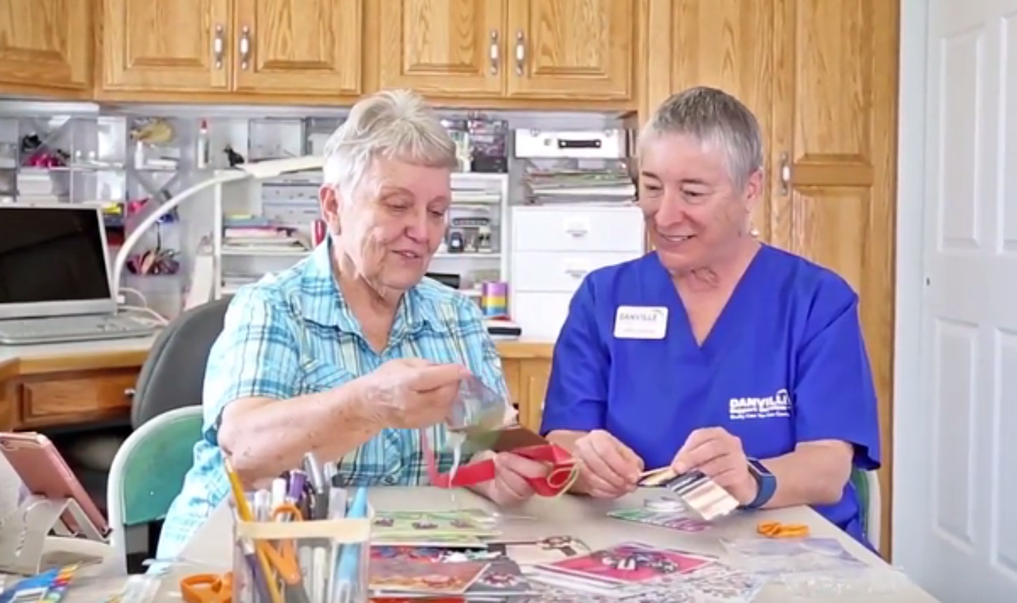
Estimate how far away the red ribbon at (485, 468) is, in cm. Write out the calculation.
Endpoints: (425, 458), (576, 473)
Real size ≈ 18.4 cm
Size in pixels = √((576 - 425)² + (473 - 458)²) = 152 px
Focal length ≈ 1150 px
Depth = focal length · real size / size in pixels = 1150 · 18.4 / 152 = 139.2 cm
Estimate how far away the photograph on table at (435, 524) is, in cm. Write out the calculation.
Endpoints: (372, 522), (498, 522)
Real size ≈ 13.6 cm
Size in pixels = 498 - 372 = 126 px
Depth = focal length · real size / size in pixels = 1150 · 13.6 / 126 = 124.1 cm
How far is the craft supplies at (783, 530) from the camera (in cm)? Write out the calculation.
Endpoints: (756, 528), (809, 530)
Real size ≈ 5.8 cm
Size in pixels = √((809 - 756)² + (530 - 528)²) = 53 px
Depth = focal length · real size / size in pixels = 1150 · 5.8 / 53 = 125.8 cm
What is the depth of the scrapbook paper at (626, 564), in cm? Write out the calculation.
Endpoints: (540, 566), (707, 565)
Real size ≈ 16.2 cm
Size in pixels = √((707 - 540)² + (566 - 565)²) = 167 px
Depth = focal length · real size / size in pixels = 1150 · 16.2 / 167 = 111.6 cm
